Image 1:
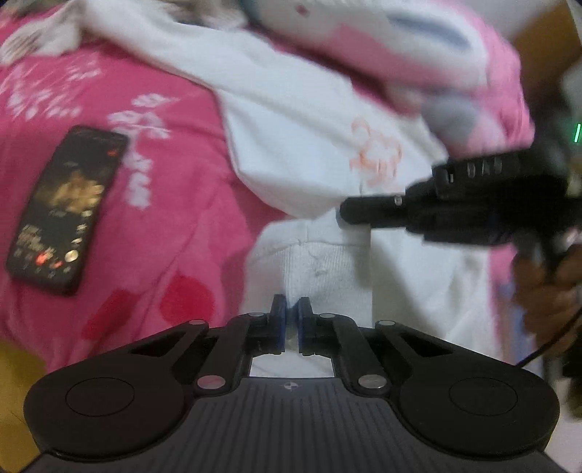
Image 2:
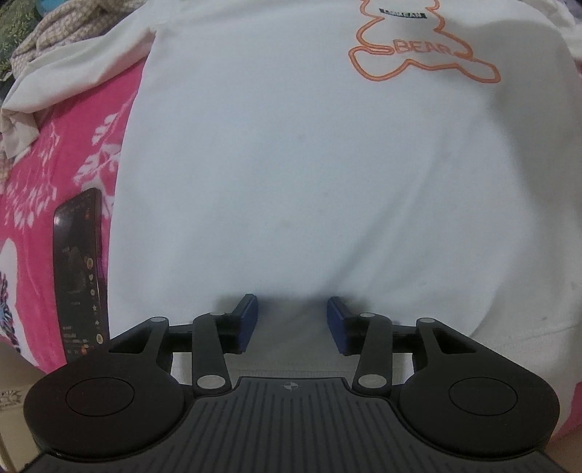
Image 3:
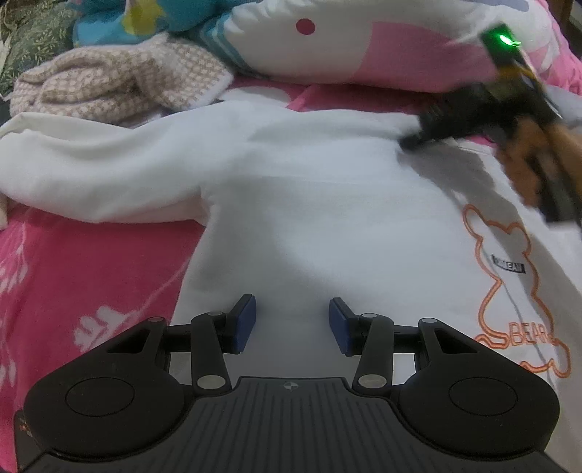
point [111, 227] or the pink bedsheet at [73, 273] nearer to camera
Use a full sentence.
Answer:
Of point [111, 227] and the pink bedsheet at [73, 273], nearest the camera position is the pink bedsheet at [73, 273].
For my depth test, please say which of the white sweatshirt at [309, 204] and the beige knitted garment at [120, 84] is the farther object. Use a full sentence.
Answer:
Of the white sweatshirt at [309, 204] and the beige knitted garment at [120, 84], the more remote from the camera is the beige knitted garment.
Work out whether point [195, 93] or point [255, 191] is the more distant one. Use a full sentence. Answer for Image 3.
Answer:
As for point [195, 93] and point [255, 191], the farther away is point [195, 93].
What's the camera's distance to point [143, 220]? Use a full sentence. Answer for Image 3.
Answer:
Point [143, 220] has a depth from the camera of 0.177 meters.
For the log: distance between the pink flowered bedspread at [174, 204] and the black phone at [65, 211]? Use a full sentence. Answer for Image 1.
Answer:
As the crow flies, the pink flowered bedspread at [174, 204] to the black phone at [65, 211] is 0.089 meters.
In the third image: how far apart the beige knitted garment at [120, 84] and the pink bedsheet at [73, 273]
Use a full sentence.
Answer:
distance from the beige knitted garment at [120, 84] to the pink bedsheet at [73, 273] is roughly 0.193 meters
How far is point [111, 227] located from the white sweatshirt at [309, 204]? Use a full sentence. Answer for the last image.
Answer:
As the crow flies, point [111, 227] to the white sweatshirt at [309, 204] is 0.150 meters.
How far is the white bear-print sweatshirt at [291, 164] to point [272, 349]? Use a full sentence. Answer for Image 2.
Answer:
distance from the white bear-print sweatshirt at [291, 164] to point [272, 349] is roughly 0.110 meters
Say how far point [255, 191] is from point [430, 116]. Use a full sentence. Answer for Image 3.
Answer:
The distance separating point [255, 191] and point [430, 116] is roughly 0.150 meters.
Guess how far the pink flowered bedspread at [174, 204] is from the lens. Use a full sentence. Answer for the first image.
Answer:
The pink flowered bedspread at [174, 204] lies at roughly 0.191 meters from the camera.
